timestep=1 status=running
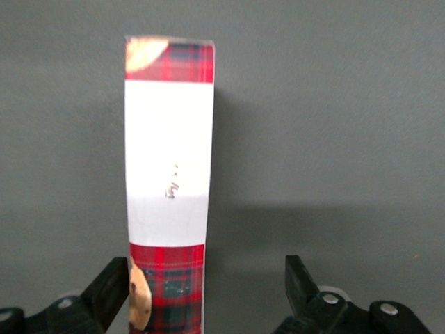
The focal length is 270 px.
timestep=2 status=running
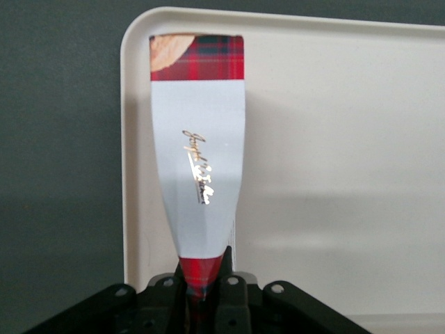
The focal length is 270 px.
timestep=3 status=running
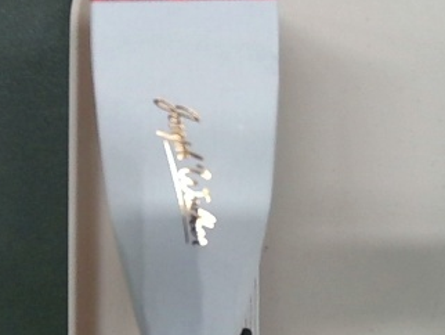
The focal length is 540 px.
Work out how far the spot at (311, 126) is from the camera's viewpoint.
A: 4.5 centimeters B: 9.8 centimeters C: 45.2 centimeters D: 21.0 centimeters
D
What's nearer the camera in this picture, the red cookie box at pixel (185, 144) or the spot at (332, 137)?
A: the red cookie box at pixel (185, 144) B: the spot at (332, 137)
A
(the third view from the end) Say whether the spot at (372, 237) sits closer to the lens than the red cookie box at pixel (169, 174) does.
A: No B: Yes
A
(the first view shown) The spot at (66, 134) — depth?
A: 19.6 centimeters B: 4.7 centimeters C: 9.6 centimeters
A
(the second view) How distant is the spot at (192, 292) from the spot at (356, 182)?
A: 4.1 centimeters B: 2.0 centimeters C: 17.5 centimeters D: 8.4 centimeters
C
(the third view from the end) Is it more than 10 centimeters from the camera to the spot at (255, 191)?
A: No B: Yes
B
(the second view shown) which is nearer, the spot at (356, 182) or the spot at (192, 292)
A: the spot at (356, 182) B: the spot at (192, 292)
B
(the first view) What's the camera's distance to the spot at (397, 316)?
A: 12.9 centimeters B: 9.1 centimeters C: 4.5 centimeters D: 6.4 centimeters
B
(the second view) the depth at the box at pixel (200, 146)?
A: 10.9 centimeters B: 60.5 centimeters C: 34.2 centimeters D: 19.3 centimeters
A
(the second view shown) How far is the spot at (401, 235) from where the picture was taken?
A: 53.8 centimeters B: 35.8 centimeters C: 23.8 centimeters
C
